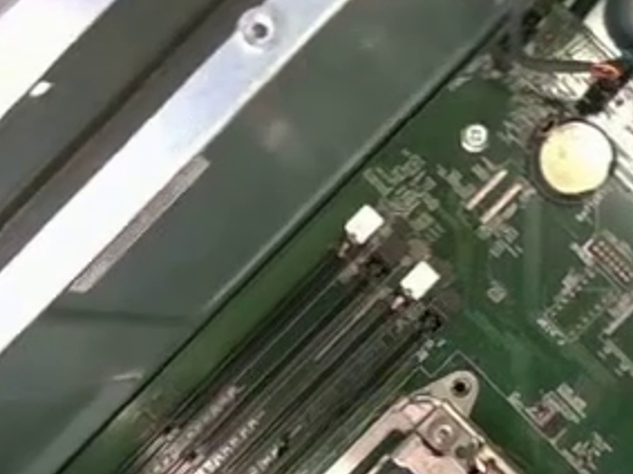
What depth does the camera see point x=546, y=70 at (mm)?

242 mm, roughly.

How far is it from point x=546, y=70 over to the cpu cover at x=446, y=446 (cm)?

My estimate is 10.5 cm.

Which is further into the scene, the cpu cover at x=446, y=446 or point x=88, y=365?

The cpu cover at x=446, y=446.

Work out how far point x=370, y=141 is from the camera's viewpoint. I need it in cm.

24.4 cm from the camera.

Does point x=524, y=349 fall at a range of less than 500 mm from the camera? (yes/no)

Yes

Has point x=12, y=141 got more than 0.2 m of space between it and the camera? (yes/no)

No

